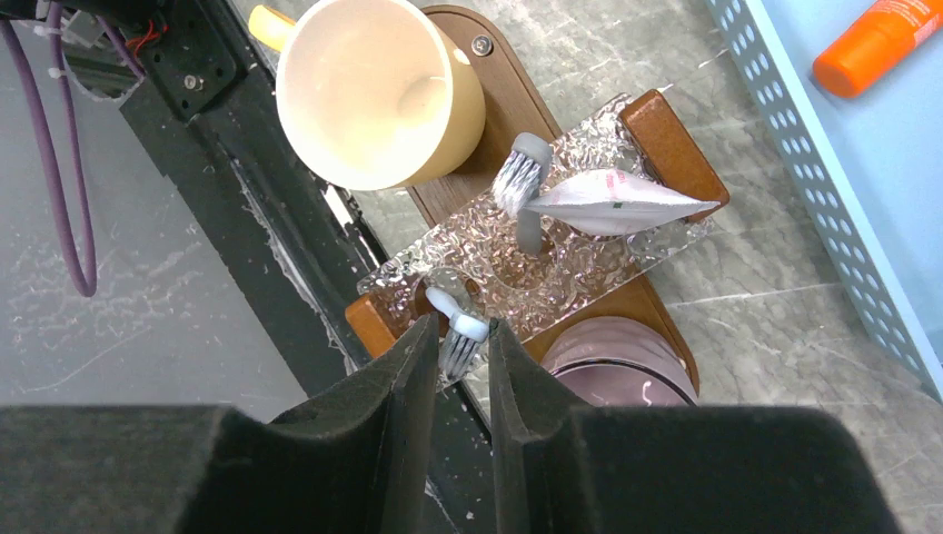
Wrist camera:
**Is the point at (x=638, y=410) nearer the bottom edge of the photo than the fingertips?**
yes

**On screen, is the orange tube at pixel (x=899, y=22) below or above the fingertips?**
above

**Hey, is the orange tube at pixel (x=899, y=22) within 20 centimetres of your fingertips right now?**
no

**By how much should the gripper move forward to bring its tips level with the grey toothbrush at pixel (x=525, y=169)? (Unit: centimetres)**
1.1

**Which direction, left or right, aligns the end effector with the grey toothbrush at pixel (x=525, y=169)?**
right

